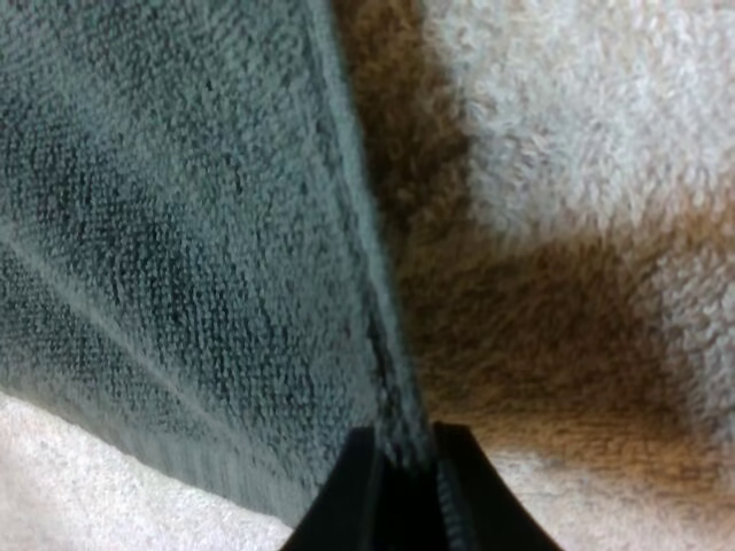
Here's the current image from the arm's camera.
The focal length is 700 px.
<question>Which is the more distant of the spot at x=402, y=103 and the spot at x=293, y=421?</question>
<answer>The spot at x=293, y=421</answer>
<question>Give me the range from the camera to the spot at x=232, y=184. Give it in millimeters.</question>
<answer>138 millimetres</answer>
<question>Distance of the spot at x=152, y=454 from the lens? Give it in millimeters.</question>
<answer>205 millimetres</answer>
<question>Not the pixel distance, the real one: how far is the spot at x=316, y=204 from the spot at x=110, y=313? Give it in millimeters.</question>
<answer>75 millimetres</answer>
